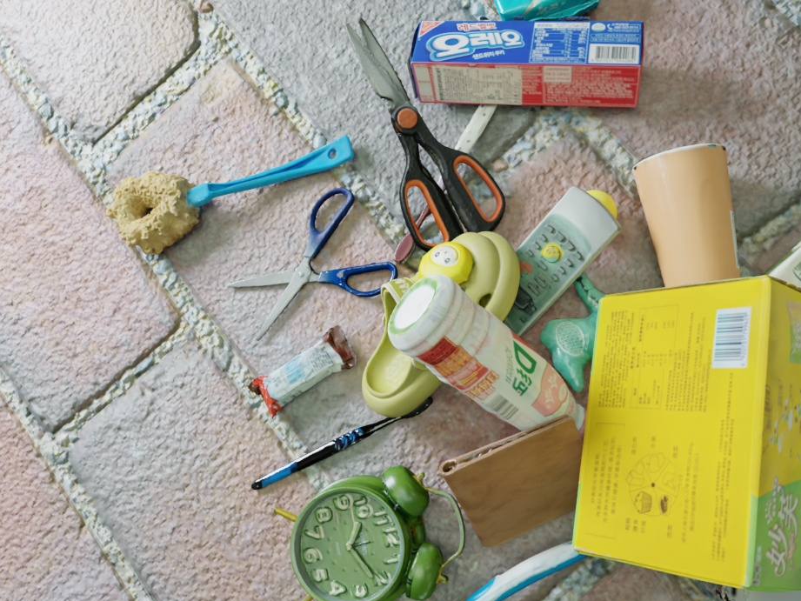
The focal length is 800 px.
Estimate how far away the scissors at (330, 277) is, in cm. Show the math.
Edge pixels: (255, 340), (386, 261)
Real size across the view: about 14.6 cm
Apparent size = sqrt((386 - 255)^2 + (340 - 261)^2) = 153 px
Depth = focal length * real size / apparent size = 800 * 14.6 / 153 = 76.3 cm
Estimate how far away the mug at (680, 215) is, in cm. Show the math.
Edge pixels: (677, 147), (697, 284)
Real size across the view: about 11.7 cm
Apparent size = sqrt((697 - 677)^2 + (284 - 147)^2) = 138 px
Depth = focal length * real size / apparent size = 800 * 11.7 / 138 = 67.8 cm
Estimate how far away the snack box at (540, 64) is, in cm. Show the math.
Edge pixels: (408, 64), (642, 64)
Real size across the view: about 21.3 cm
Apparent size = 642 - 408 = 234 px
Depth = focal length * real size / apparent size = 800 * 21.3 / 234 = 72.8 cm
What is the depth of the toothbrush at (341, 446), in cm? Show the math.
Edge pixels: (251, 486), (433, 399)
Real size across the view: about 18.4 cm
Apparent size = sqrt((433 - 251)^2 + (486 - 399)^2) = 202 px
Depth = focal length * real size / apparent size = 800 * 18.4 / 202 = 72.9 cm
